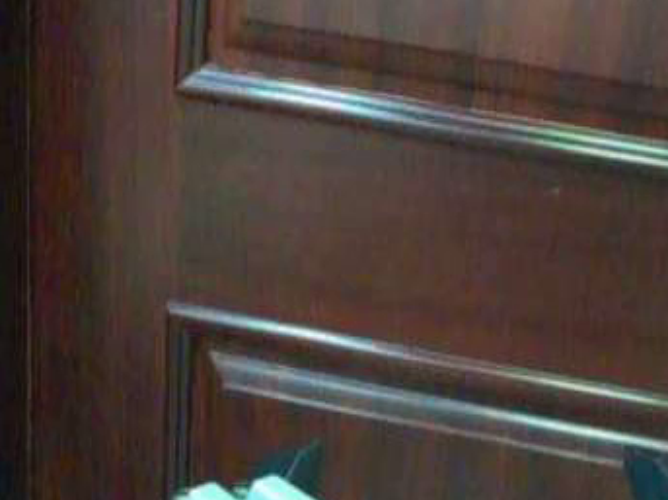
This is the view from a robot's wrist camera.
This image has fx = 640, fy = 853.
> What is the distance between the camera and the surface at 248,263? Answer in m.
0.513
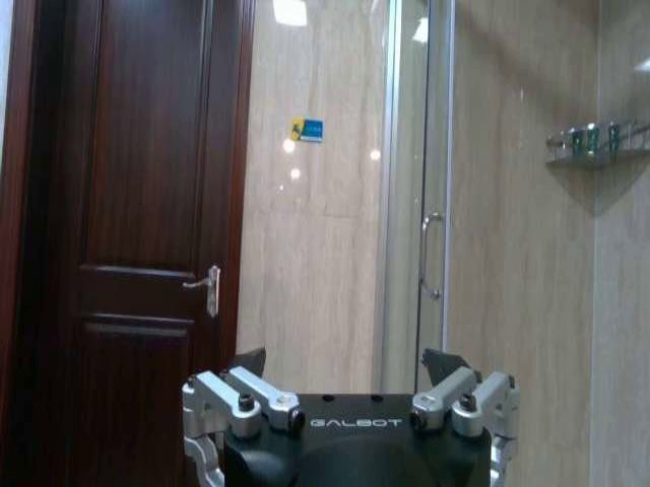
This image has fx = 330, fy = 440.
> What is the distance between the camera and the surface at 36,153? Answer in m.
1.212
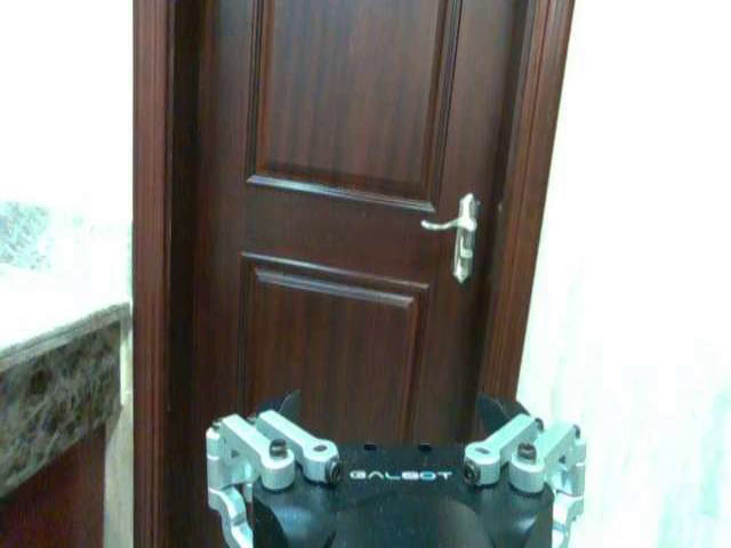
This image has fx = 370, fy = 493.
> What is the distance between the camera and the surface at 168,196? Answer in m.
0.803
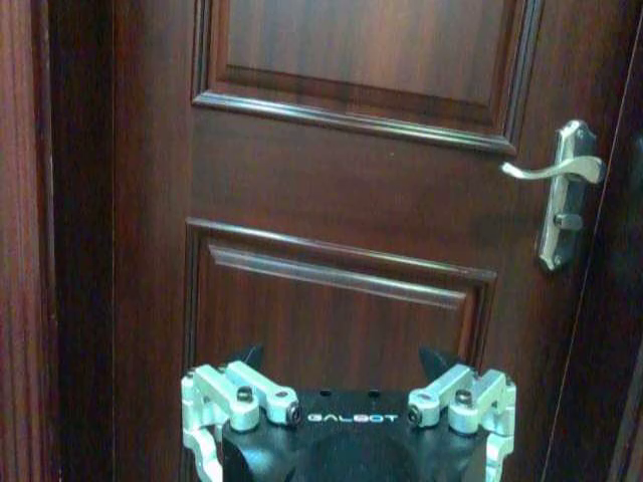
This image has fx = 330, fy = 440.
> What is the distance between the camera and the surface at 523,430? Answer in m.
0.497
